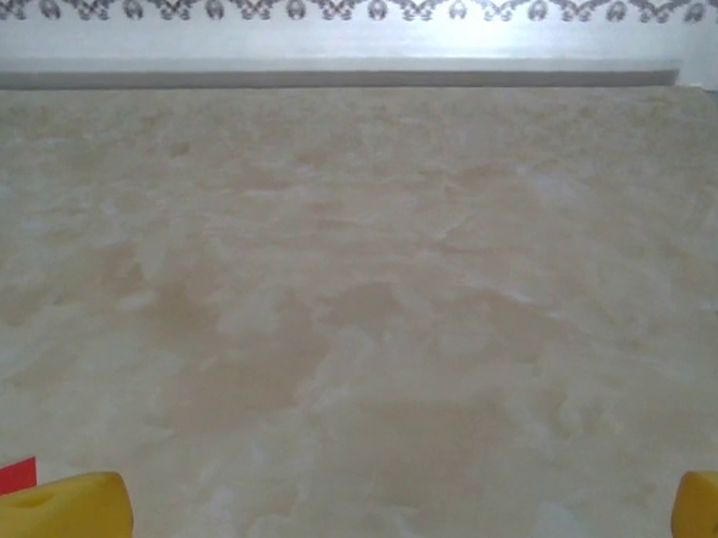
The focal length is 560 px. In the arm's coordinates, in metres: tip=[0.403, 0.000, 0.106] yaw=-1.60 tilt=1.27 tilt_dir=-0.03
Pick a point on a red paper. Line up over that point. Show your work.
Red paper: at (17, 476)
Spot straight below the gripper: below the image
Gap right in the image ≈ -0.137 m
Gap up in the image ≈ 0.054 m
Image right, in the arm's axes = (cos(yaw), sin(yaw)) = (cos(-1.60), sin(-1.60)) = (-0.029, -1.000)
Image up, in the arm's axes = (-sin(yaw), cos(yaw)) = (1.000, -0.029)
Move = gap right × image right + gap up × image up = -0.137 × (-0.029, -1.000) + 0.054 × (1.000, -0.029) = (0.058, 0.135) m
Goal = tip + move = (0.403, 0.000) + (0.058, 0.135) = (0.461, 0.135) m
Length of the move = √(0.058² + 0.135²) = 0.147 m
Lined up before moving (within 0.02 m)? 0.147 ≥ 0.02, so no
